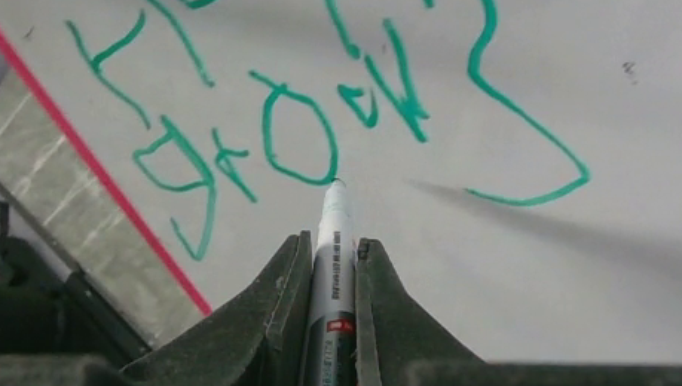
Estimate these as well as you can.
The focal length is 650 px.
The surface at (495, 61) lies at a distance from the surface at (510, 159) of about 3.5 cm.
Depth-wise, of the surface at (479, 14) and the surface at (259, 131), the nearer is the surface at (479, 14).
Depth comparison of the surface at (495, 61) and the surface at (3, 319): the farther is the surface at (3, 319).
In this image, the depth of the surface at (510, 159) is roughly 20.0 cm.
The distance of the surface at (479, 14) from the surface at (3, 319) is about 38.4 cm.
Between the surface at (339, 210) and the surface at (259, 131), the distance is 6.7 cm.
The distance from the camera to the surface at (303, 20) is 19.0 cm.
Along the camera's viewing axis, the surface at (339, 210) is 16.9 cm out.
